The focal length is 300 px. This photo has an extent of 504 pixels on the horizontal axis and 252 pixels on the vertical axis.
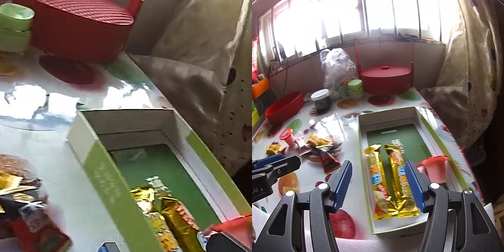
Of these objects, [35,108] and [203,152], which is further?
[203,152]

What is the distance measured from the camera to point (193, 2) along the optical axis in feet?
2.427

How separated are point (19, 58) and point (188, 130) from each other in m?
0.241

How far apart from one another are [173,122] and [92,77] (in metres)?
0.136

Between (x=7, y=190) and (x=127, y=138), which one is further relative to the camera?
(x=127, y=138)

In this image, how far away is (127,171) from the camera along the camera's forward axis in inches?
11.89

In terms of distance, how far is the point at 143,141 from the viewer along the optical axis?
13.96 inches

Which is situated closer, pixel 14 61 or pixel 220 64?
pixel 14 61

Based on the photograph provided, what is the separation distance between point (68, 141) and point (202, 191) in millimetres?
166

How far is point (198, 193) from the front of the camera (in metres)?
0.334

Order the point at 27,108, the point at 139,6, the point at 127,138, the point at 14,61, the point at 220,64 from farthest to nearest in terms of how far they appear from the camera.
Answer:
the point at 220,64 > the point at 139,6 > the point at 14,61 > the point at 127,138 > the point at 27,108

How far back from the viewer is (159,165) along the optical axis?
33.7 centimetres

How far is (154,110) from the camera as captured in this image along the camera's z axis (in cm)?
35.5

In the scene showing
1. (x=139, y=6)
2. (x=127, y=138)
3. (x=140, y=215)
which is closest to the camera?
(x=140, y=215)

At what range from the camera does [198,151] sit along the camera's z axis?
0.355m

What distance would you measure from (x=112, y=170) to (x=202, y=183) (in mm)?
151

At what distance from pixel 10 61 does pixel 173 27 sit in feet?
1.703

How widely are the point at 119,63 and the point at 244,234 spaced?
350 mm

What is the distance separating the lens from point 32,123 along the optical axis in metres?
0.297

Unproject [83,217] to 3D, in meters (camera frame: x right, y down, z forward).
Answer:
(-0.034, 0.075, 0.237)

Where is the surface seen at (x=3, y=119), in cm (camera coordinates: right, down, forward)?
(-12.1, -0.9, 28.1)

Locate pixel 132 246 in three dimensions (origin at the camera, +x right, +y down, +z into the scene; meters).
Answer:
(0.009, 0.096, 0.231)

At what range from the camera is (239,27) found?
26.10 inches
